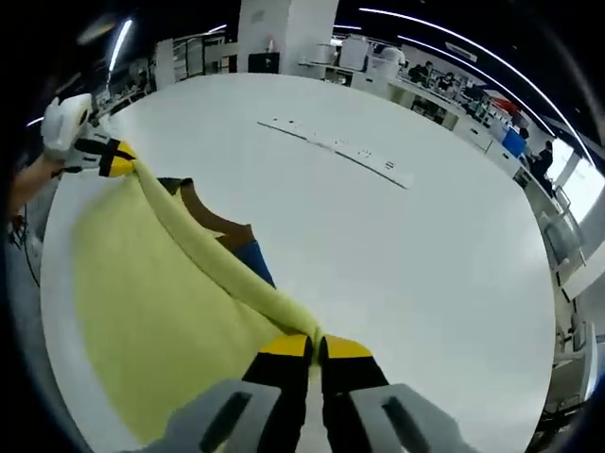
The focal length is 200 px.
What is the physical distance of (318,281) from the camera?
157 millimetres

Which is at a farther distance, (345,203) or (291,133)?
(291,133)

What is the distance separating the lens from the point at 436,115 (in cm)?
296.0

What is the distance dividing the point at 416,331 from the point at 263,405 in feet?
0.454

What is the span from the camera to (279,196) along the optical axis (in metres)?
0.207

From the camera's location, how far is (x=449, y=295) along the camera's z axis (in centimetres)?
15.8

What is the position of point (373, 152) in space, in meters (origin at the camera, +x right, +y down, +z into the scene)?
(0.100, -0.145, 0.289)

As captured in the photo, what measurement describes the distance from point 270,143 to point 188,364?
293 mm

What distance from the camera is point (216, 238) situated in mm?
160

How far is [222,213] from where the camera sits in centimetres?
18.4

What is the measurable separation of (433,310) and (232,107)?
0.554 meters

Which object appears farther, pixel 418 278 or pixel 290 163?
pixel 290 163

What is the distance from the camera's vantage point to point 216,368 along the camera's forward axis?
0.326 ft

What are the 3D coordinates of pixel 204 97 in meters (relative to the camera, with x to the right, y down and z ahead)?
(-0.358, -0.481, 0.462)

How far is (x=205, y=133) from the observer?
0.954 feet

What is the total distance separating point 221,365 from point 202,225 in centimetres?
12.5

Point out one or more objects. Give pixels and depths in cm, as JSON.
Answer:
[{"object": "garment", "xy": [151, 311], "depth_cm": 10.9}, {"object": "long narrow strip", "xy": [336, 150], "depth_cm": 27.7}, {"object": "table", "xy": [406, 255], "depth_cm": 18.1}]

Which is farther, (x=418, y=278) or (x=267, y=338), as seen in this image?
(x=418, y=278)
